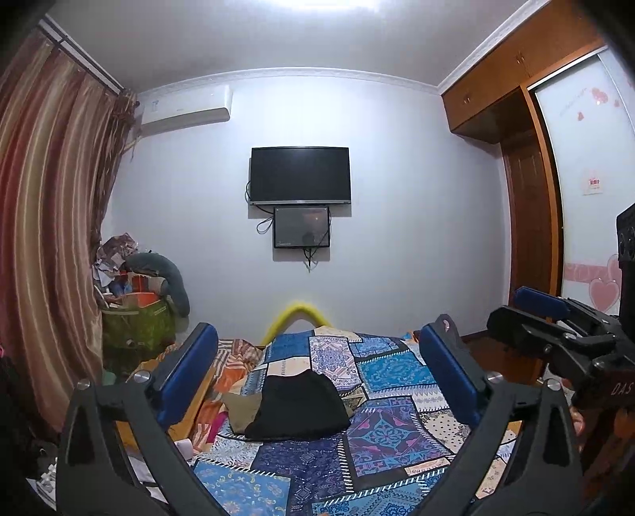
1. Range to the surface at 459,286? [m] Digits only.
1.937
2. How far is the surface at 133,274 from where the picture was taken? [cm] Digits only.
136.9
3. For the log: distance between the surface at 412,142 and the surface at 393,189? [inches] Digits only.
19.8
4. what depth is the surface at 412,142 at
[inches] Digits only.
72.9
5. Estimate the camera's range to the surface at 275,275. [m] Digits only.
1.750
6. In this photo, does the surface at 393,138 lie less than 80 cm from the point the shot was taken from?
Nope.
